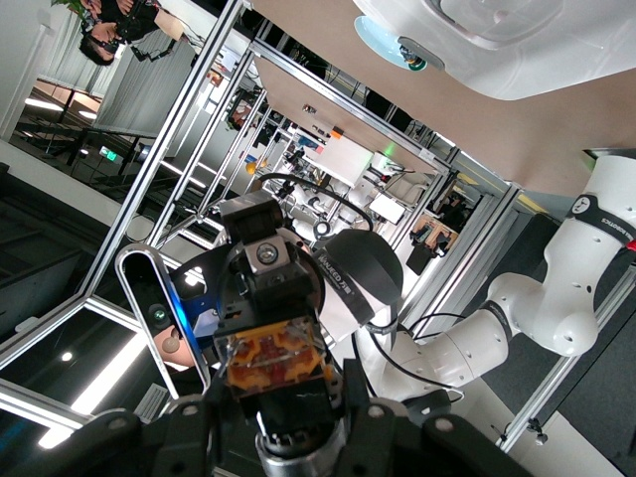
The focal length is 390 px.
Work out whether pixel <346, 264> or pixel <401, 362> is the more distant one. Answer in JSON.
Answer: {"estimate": "pixel <401, 362>"}
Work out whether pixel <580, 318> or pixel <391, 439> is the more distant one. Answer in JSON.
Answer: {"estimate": "pixel <580, 318>"}
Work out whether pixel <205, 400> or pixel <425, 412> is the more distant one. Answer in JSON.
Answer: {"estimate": "pixel <425, 412>"}
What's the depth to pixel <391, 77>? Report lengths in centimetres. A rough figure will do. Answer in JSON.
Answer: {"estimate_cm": 108}
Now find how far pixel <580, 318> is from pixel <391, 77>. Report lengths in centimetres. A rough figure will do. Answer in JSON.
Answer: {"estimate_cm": 77}
